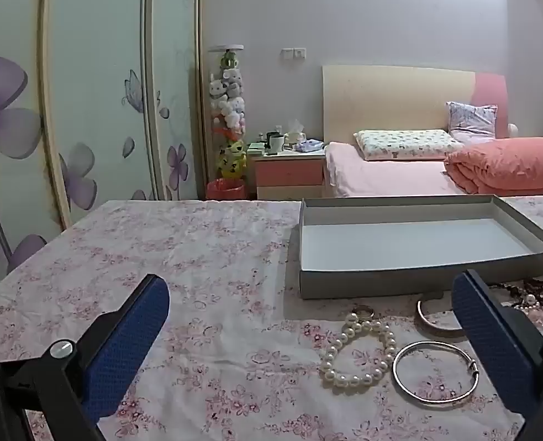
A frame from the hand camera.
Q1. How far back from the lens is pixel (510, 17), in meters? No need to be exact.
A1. 1.9 m

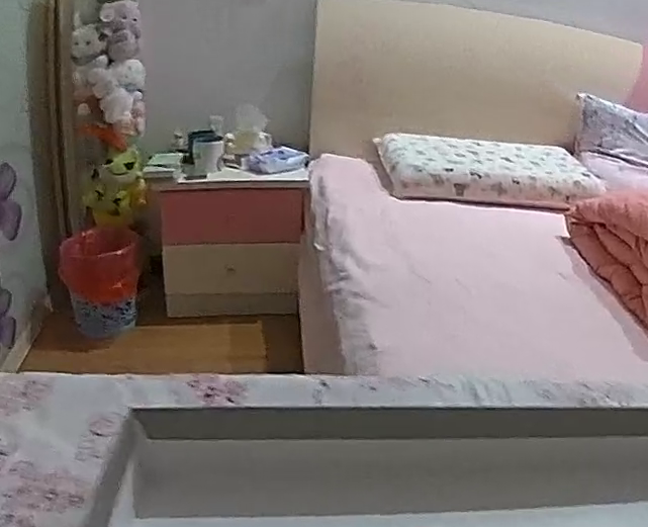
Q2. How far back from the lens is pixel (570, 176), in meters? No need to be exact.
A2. 1.8 m

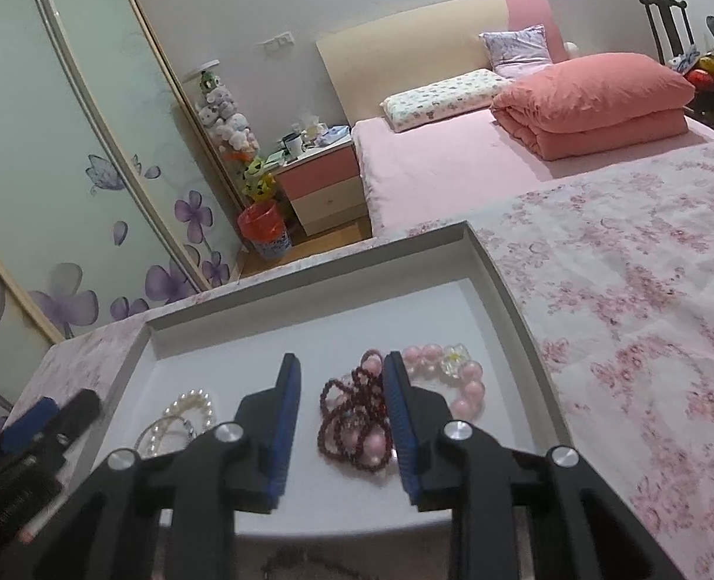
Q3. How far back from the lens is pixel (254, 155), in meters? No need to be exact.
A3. 2.0 m

